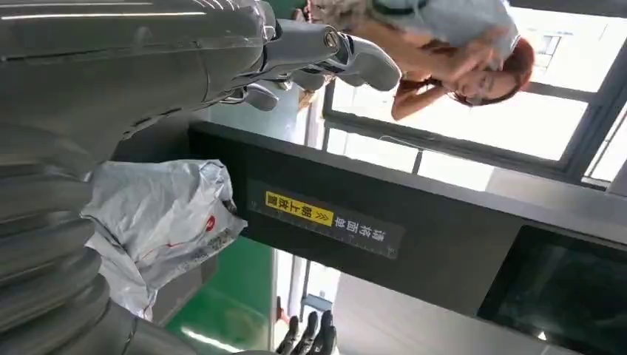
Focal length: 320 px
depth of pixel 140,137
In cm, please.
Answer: Around 32.9 cm.
